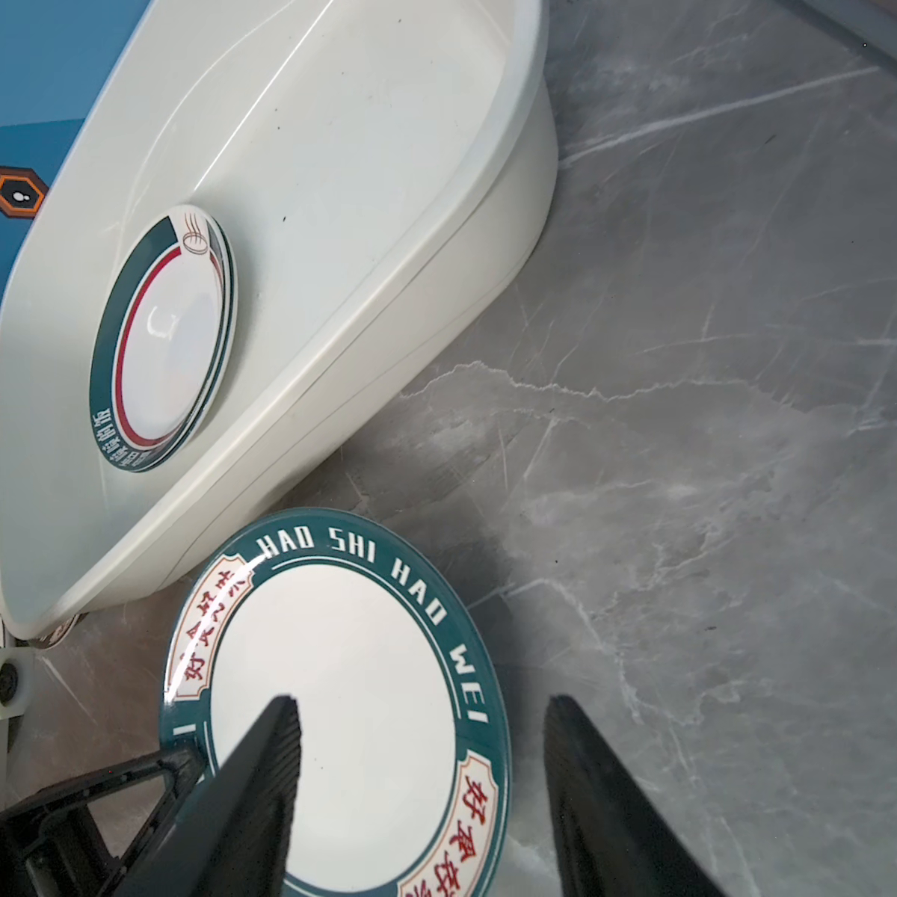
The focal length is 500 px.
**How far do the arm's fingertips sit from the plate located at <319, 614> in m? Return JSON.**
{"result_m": 0.158}

